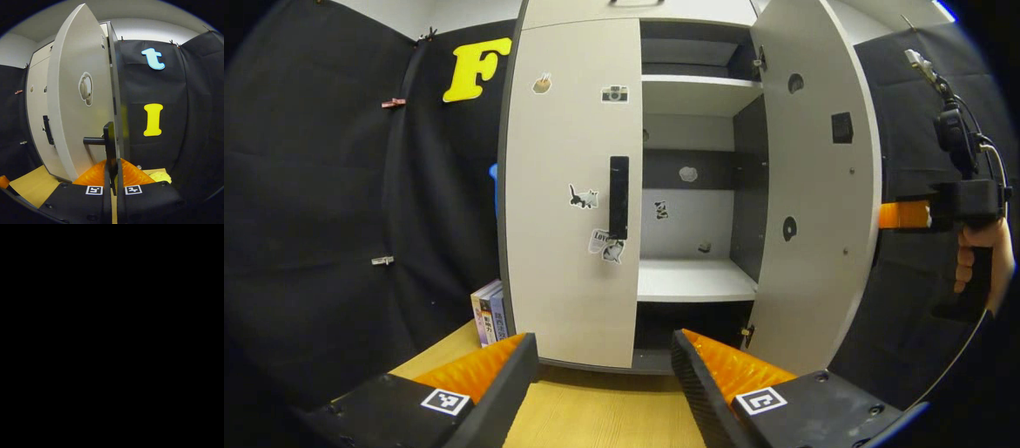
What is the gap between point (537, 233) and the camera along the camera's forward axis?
0.498 metres

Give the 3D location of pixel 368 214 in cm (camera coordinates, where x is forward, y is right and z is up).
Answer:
(71.9, -94.4, 2.0)

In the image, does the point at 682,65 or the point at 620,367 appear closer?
the point at 620,367

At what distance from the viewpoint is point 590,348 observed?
1.733 ft

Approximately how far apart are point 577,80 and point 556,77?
1.73 inches

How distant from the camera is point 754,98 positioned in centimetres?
51.0

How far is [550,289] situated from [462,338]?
1.780 feet

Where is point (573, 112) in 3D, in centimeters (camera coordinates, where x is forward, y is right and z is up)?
(45.6, -8.6, 22.5)

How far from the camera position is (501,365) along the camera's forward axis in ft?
0.346

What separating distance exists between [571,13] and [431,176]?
0.830m

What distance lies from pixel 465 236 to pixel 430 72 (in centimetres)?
80.4

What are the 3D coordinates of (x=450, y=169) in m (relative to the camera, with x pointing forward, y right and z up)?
(0.878, -0.640, 0.222)

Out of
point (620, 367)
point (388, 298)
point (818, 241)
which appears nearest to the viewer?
point (818, 241)

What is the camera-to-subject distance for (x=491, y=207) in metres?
0.918

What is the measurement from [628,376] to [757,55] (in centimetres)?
90.3

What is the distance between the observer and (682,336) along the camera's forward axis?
0.141m

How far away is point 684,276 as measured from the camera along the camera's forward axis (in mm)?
639

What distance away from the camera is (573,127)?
460 millimetres

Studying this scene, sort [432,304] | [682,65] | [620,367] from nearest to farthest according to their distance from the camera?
[620,367]
[682,65]
[432,304]

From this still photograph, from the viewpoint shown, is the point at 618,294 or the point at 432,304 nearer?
the point at 618,294

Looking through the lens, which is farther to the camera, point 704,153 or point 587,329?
point 704,153

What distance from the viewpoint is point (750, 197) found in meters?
0.606

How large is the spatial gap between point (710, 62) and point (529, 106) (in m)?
0.539
